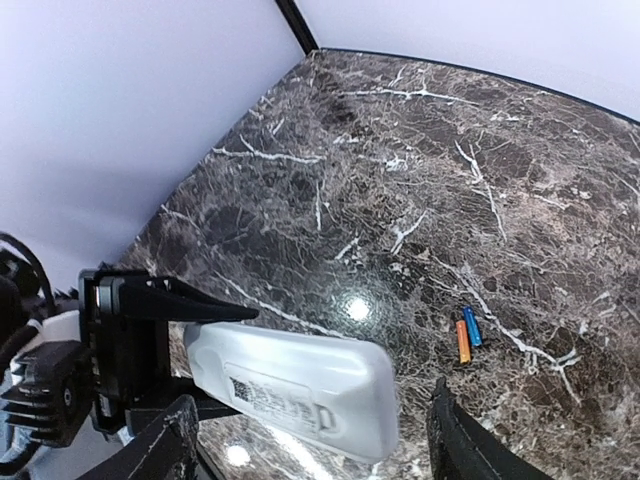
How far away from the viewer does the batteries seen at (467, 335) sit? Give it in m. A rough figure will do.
Somewhere near 0.31 meters.
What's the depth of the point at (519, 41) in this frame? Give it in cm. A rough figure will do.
41 centimeters or so.
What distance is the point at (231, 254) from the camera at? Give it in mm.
About 511 millimeters from the camera.
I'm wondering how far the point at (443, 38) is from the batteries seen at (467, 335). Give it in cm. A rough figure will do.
About 51 centimeters, straight-line.
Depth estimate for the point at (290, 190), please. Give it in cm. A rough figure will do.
It's about 52 centimeters away.
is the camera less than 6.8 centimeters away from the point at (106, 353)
No
